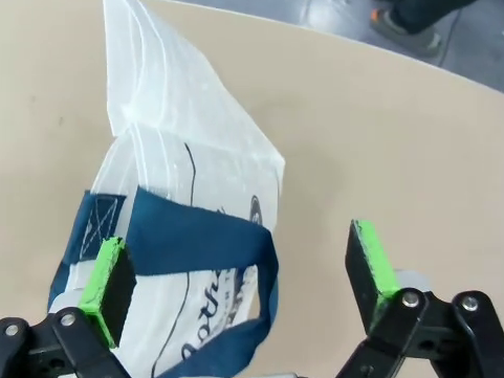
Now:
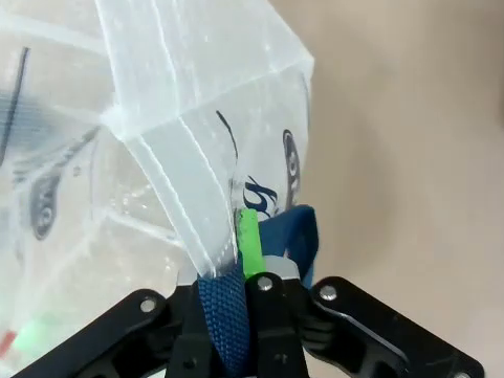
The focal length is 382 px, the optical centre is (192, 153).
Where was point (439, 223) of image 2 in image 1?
hidden
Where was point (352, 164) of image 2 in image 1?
[319, 282]
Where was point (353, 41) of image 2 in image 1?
[328, 182]
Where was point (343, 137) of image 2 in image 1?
[312, 260]
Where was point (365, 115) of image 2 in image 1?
[332, 243]
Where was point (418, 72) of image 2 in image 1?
[379, 209]
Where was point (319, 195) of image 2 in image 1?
[289, 305]
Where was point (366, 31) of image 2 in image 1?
[339, 175]
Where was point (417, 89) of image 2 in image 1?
[377, 223]
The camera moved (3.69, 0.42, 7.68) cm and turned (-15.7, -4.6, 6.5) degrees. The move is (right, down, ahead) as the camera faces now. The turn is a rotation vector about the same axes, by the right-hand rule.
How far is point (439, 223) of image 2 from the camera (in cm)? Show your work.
Same point in image 1: hidden, so can't triangulate
Depth ≈ 32.6 cm
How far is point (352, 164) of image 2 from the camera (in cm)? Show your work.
Same point in image 1: (319, 282)
Lens distortion: too large to triangulate
Depth ≈ 34.8 cm
